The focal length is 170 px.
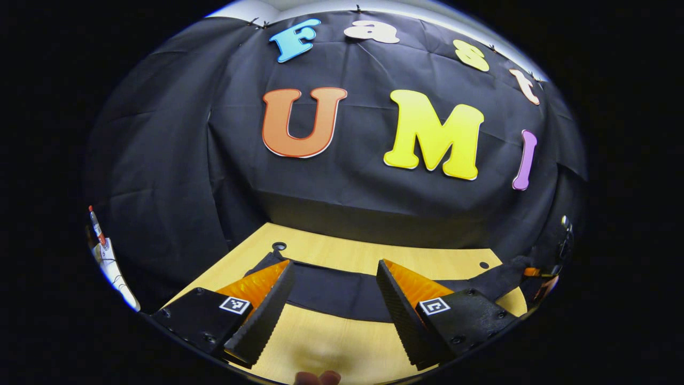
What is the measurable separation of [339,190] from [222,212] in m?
0.60

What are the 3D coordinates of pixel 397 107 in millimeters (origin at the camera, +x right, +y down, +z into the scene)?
(179, -322, 462)

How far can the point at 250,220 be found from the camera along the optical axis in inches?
29.16

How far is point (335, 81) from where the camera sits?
0.47 meters

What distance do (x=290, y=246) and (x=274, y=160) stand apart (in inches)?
14.50

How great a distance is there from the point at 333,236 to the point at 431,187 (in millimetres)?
435

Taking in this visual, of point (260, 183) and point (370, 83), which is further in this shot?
point (260, 183)

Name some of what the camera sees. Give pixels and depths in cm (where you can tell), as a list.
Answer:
- jeans (337, 289): 40.2 cm
- table (331, 347)
- lifted waist (505, 278)

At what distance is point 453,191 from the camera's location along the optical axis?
50.6cm

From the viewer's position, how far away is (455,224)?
0.55 metres

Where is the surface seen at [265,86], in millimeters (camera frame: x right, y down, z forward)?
(-308, -505, 506)

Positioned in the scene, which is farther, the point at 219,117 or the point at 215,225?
the point at 215,225

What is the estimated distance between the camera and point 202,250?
573 mm

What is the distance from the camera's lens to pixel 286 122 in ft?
1.77

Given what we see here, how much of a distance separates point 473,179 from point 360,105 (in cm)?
48.8

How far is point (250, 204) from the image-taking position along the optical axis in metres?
0.70

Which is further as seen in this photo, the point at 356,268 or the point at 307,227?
the point at 307,227

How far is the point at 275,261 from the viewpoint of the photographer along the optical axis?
1.572 ft
